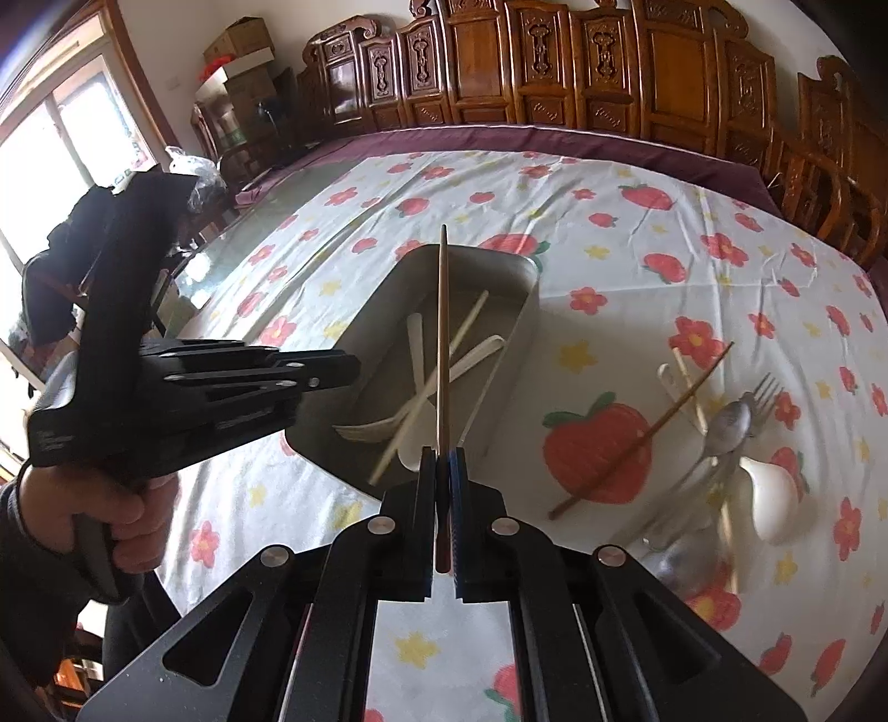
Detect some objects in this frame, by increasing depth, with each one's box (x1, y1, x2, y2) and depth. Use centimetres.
metal spoon: [642, 519, 720, 600]; 14.1 cm
metal spoon: [643, 400, 752, 551]; 17.0 cm
metal spoon: [609, 400, 751, 548]; 17.0 cm
white plastic spoon: [397, 342, 486, 472]; 23.7 cm
white plastic spoon: [333, 335, 505, 443]; 24.4 cm
gray metal tray: [286, 245, 539, 498]; 28.3 cm
white plastic spoon: [407, 313, 425, 395]; 30.2 cm
carved wooden chair: [216, 135, 281, 198]; 121.4 cm

